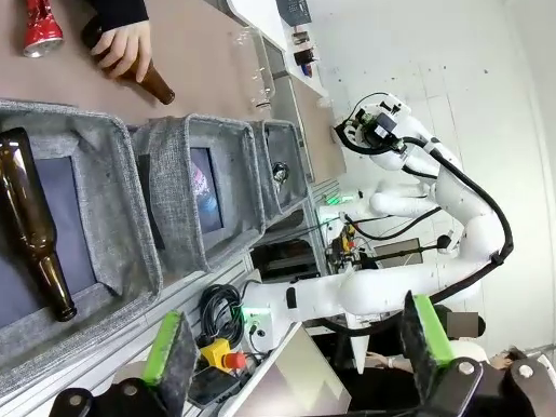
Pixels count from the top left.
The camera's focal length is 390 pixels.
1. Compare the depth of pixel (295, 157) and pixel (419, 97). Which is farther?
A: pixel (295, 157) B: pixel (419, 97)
B
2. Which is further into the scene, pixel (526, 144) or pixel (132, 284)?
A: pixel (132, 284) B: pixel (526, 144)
B
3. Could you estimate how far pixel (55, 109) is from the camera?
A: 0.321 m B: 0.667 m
A
